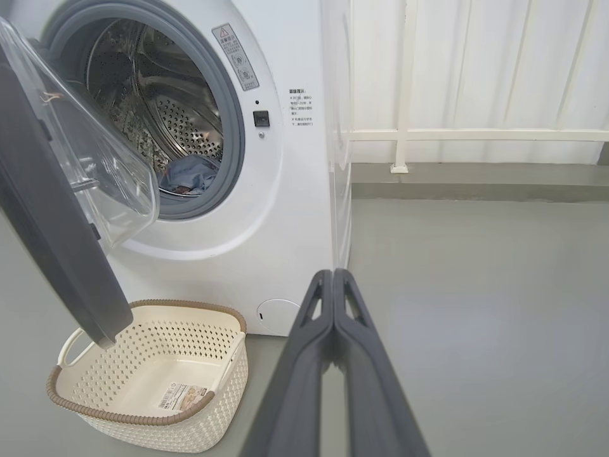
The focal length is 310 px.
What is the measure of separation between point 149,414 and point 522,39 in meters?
1.333

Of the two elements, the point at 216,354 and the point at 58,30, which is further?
the point at 216,354

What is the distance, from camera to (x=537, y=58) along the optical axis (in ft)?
3.007

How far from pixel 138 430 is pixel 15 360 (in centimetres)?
48.6

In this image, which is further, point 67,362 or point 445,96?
point 445,96

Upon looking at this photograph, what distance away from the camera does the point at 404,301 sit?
26.81 inches

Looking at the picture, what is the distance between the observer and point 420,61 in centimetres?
100.1

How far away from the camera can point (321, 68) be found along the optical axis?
0.366 m

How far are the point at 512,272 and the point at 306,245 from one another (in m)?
0.559

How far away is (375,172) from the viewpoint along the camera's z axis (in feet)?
3.835

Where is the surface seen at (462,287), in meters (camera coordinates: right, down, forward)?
(0.364, 0.137, 0.700)

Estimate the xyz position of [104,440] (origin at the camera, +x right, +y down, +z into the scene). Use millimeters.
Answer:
(-315, 334, 498)

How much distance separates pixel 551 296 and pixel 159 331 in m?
0.816

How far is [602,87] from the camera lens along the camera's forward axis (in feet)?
2.964

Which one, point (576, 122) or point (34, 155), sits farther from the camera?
point (576, 122)

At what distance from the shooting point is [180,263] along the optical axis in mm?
570

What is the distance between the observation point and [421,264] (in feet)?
2.620
